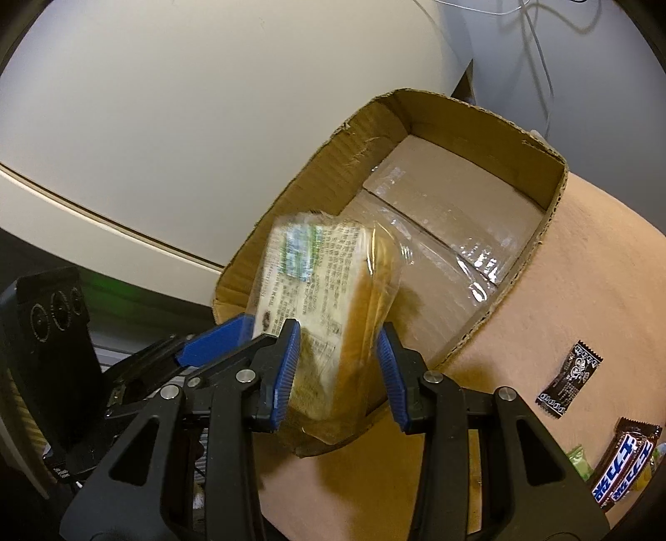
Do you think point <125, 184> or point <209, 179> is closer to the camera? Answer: point <125, 184>
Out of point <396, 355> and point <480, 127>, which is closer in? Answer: point <396, 355>
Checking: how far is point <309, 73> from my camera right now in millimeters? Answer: 200
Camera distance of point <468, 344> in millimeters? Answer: 155
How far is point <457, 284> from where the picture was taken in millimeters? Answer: 169
